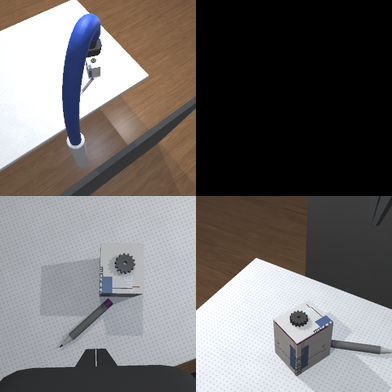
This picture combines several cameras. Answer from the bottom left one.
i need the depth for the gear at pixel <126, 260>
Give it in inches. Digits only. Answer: 12.7
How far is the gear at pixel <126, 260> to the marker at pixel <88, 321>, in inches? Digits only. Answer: 5.9
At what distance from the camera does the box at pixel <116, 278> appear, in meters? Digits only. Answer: 0.331
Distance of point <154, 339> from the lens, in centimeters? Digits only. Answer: 42.1
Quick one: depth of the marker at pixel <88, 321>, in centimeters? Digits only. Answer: 40.8
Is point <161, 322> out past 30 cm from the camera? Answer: yep
